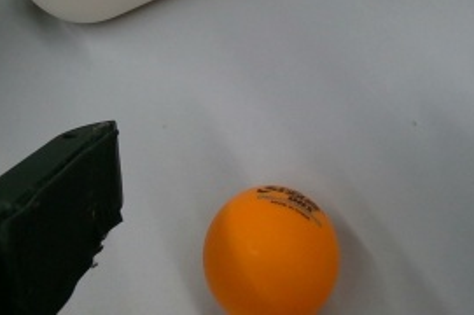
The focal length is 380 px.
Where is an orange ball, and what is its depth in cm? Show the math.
Position in the image: (273, 251)
Edges: (203, 250), (338, 250)
Apparent span = 338 - 203 = 135 px
Actual span ≈ 3.8 cm
Depth = focal length × actual span / apparent span = 380 × 3.8 / 135 = 10.7 cm
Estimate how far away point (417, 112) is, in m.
0.16
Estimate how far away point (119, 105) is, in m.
0.17
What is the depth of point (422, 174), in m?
0.14
